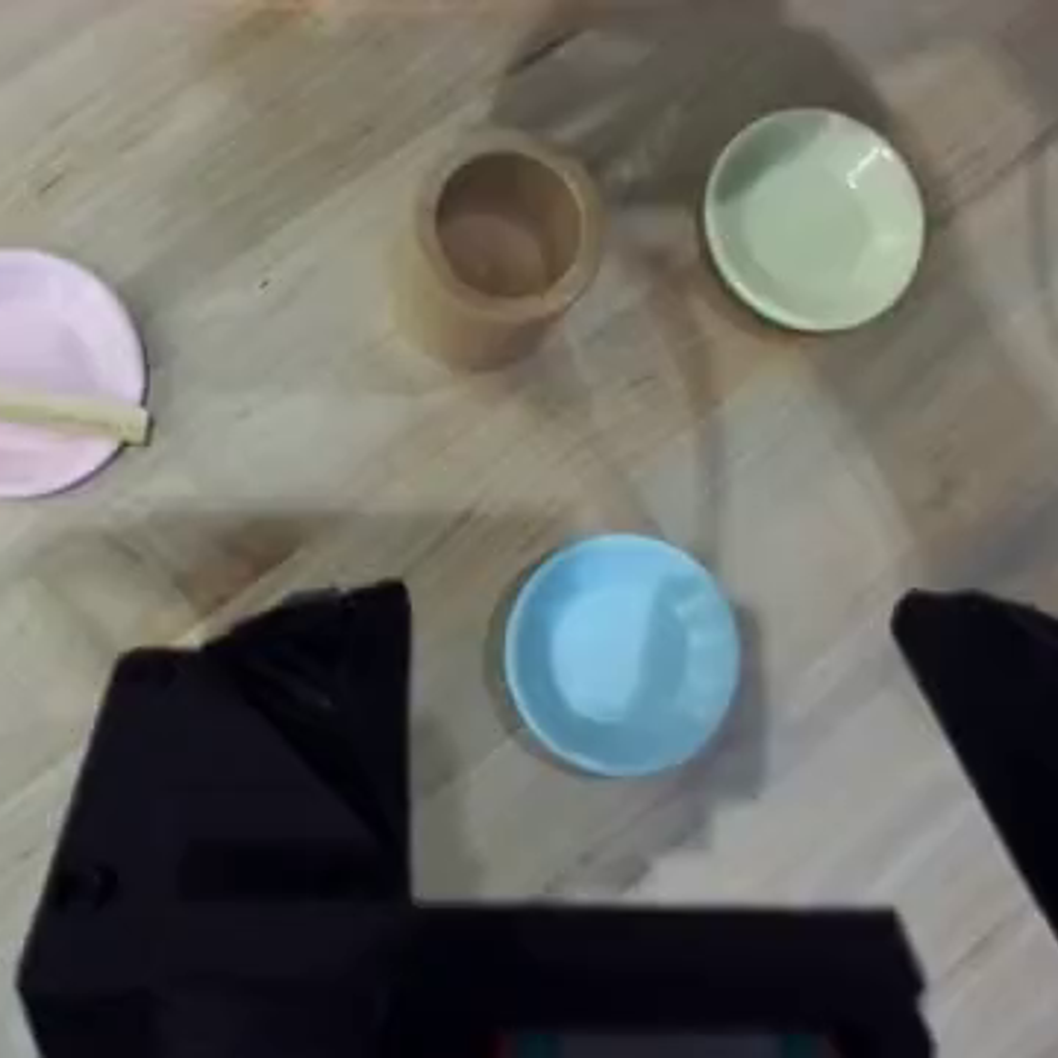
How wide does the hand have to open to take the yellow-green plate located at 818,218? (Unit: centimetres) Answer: roughly 8.1 cm
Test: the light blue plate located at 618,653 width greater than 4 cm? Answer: Yes.
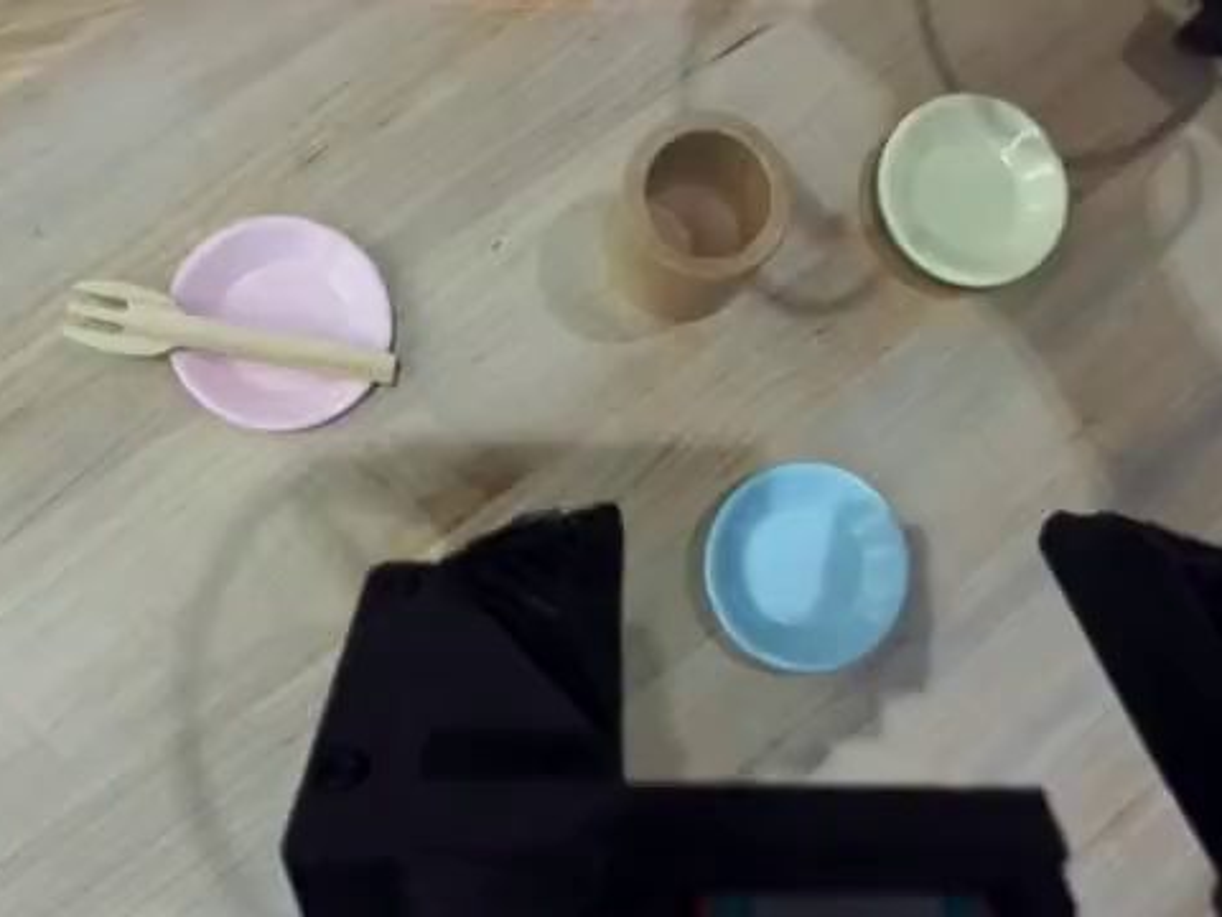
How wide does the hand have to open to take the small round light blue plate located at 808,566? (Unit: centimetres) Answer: roughly 8.0 cm
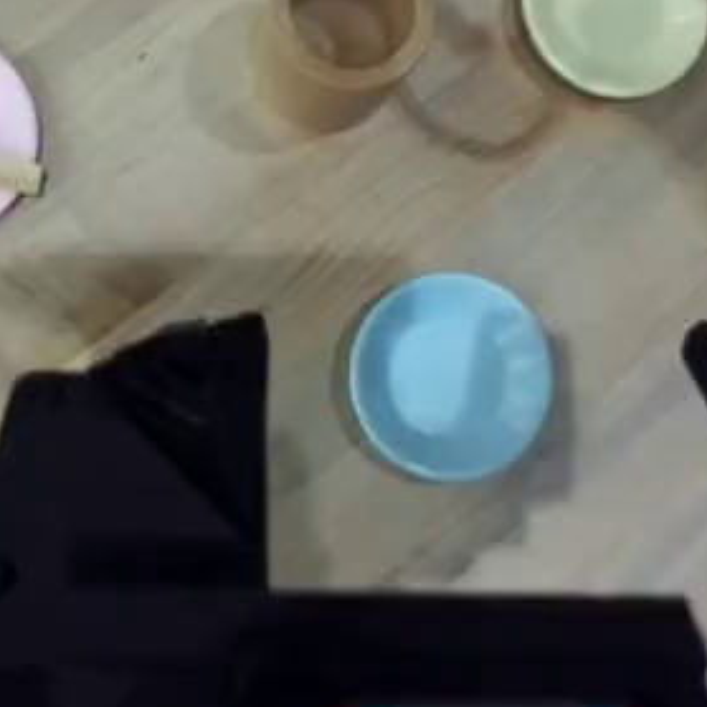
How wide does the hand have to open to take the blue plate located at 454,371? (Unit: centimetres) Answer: roughly 8.0 cm
